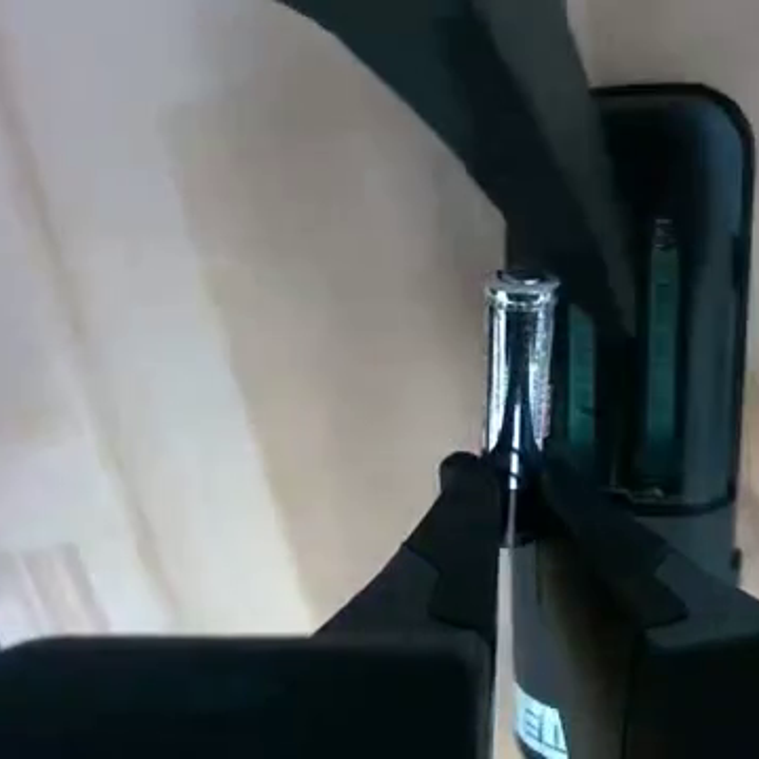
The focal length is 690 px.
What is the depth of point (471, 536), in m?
0.08
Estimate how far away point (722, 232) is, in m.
0.11
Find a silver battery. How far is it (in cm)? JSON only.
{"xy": [519, 294], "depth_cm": 9.4}
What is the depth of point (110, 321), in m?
0.16
